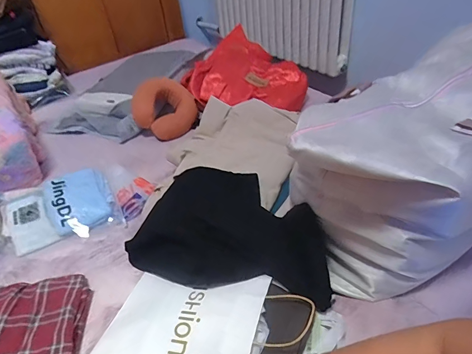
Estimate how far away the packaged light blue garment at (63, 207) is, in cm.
95.6
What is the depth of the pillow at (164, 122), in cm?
132.1
